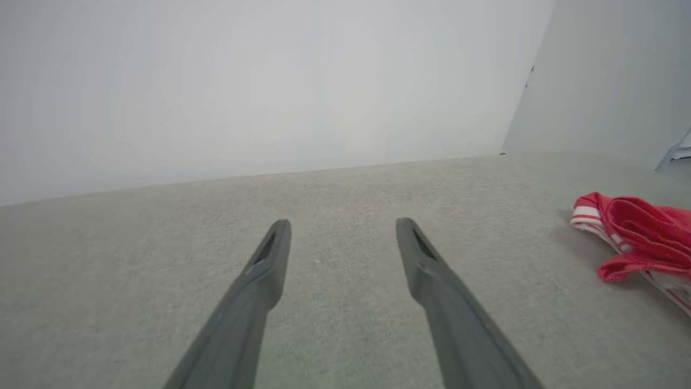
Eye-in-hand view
Query: How far from the camera would you say the pale wall at (x=269, y=81) is (mm)? Leave out the unit.
Result: 451
Query: Seen from the camera, which is farther off, the surface at (x=77, y=256) or the surface at (x=227, y=327)?
Result: surface at (x=77, y=256)
Query: Of the surface at (x=127, y=47) and the surface at (x=456, y=256), which one is farther from the camera?
Result: surface at (x=127, y=47)
Query: Say whether the surface at (x=126, y=17) sits closer to the lens than the surface at (x=374, y=115) does.
Result: yes
